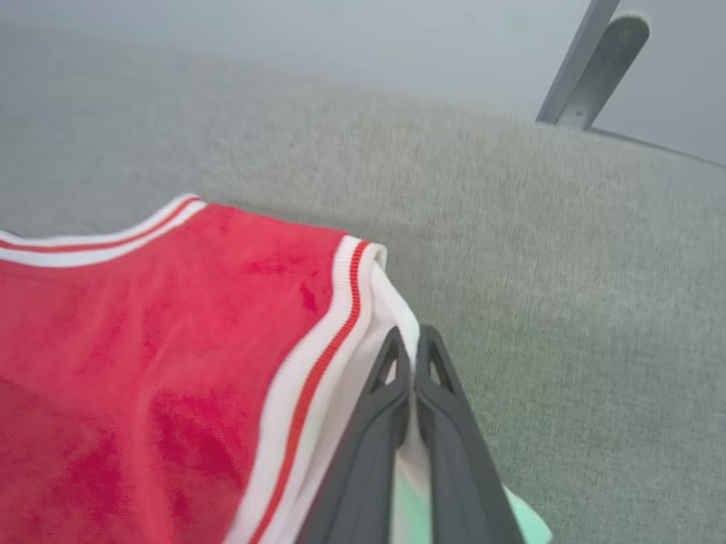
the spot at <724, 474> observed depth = 14 centimeters
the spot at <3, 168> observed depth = 22 centimeters
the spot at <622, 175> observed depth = 18 centimeters
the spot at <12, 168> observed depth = 22 centimeters
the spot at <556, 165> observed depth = 19 centimeters
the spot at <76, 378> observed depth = 15 centimeters
